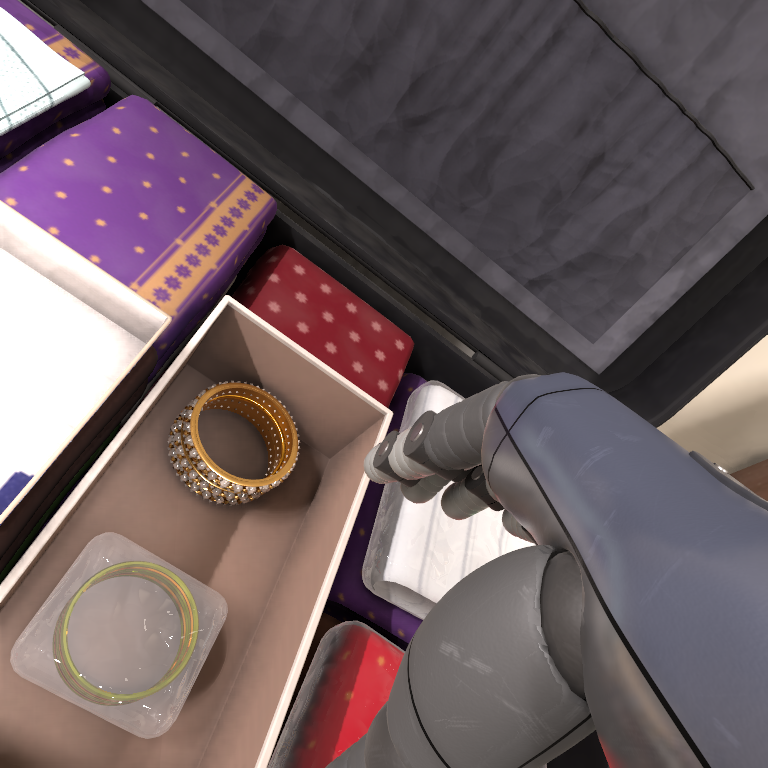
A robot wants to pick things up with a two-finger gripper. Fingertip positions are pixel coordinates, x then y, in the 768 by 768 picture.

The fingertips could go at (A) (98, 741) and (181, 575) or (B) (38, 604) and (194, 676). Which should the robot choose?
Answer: A

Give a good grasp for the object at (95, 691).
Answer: [[52, 721], [178, 563]]

